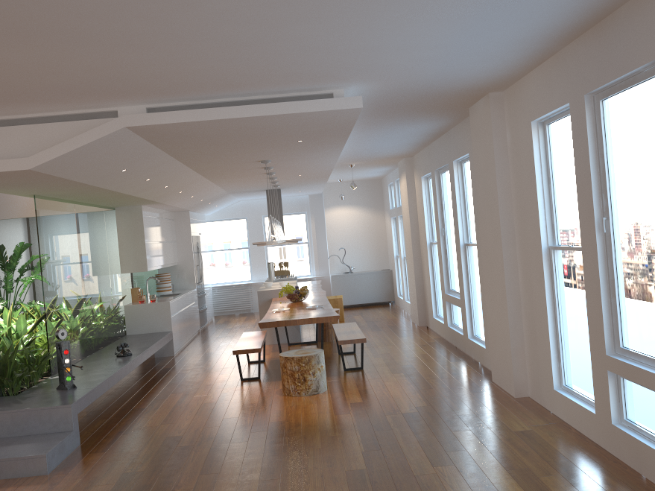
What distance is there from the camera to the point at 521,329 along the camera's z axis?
19.2 feet

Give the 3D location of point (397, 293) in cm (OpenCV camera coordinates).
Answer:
(144, 100, 1361)

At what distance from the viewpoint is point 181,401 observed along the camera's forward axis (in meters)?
6.82

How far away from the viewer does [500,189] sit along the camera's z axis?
5839 millimetres

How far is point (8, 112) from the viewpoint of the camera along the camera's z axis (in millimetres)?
4918

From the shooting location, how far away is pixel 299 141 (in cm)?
648

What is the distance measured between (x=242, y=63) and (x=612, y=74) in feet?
7.30

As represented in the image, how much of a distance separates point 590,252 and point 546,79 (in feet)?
4.43

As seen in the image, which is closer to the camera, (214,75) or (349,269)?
(214,75)

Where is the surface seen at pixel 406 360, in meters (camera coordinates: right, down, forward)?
(0.95, 1.38, 7.97)

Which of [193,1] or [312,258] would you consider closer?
[193,1]

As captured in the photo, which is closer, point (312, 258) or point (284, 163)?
point (284, 163)

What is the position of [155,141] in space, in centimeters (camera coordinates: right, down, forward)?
(-150, -90, 576)

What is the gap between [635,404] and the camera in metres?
4.10

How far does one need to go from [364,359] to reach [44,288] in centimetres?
380

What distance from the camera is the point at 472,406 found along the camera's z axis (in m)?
5.72

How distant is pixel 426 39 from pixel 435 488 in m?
2.71

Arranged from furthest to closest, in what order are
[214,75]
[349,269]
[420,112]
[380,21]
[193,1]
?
[349,269]
[420,112]
[214,75]
[380,21]
[193,1]

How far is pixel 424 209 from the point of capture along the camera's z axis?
995 cm

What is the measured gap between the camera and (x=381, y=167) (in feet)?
38.6

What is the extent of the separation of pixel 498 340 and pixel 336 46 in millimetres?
3446

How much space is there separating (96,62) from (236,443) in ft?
10.00

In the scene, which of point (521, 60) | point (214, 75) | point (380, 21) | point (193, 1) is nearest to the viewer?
point (193, 1)
